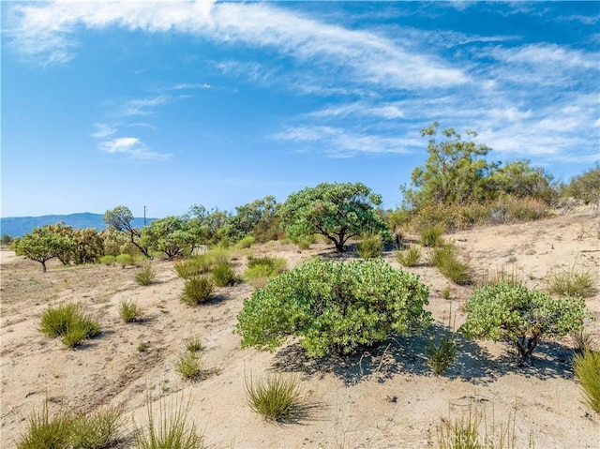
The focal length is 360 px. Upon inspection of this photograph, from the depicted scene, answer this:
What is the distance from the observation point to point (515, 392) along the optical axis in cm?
449

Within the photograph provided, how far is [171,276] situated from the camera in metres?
12.0

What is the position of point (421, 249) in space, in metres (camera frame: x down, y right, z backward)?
(0.86, 4.13, -12.30)

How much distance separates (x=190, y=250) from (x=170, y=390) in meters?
12.4

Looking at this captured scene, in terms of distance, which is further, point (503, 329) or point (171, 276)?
point (171, 276)

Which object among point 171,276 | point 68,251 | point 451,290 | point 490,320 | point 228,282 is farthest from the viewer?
point 68,251

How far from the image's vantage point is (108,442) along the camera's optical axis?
13.6ft

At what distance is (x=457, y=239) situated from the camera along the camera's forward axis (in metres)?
13.7

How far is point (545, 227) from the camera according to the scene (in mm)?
13188

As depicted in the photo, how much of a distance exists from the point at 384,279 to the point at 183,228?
609 inches

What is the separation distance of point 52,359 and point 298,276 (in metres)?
4.90

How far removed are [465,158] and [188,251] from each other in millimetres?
20592

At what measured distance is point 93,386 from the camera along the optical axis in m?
5.86

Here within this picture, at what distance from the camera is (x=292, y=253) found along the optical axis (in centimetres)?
1418

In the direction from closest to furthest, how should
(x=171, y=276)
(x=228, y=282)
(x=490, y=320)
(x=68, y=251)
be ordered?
(x=490, y=320) < (x=228, y=282) < (x=171, y=276) < (x=68, y=251)

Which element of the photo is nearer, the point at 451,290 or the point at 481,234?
the point at 451,290

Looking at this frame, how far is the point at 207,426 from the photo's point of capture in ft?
13.8

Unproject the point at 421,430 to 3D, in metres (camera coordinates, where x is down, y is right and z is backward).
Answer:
(2.16, 1.27, -3.79)

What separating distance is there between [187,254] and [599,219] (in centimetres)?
1627

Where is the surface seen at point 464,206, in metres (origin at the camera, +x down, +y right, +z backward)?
(-0.95, 8.78, -19.31)

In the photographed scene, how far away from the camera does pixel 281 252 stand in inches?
583

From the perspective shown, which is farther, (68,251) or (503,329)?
(68,251)

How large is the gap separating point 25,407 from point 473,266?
1049 cm
